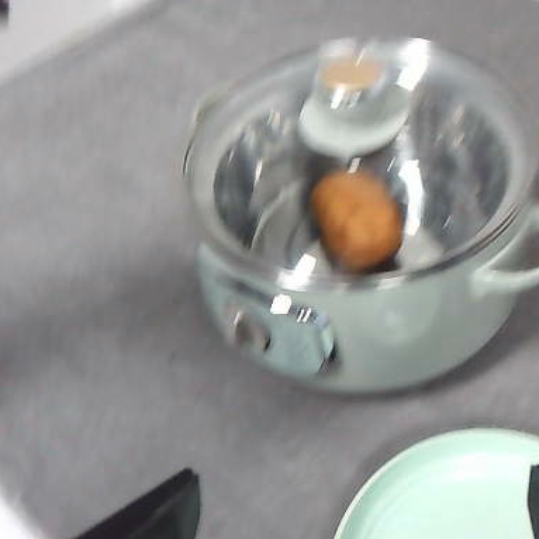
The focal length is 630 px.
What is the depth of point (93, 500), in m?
0.453
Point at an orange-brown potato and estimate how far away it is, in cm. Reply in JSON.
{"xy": [356, 211], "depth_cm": 46.0}
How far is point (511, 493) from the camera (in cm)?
42.1
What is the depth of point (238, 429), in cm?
47.6
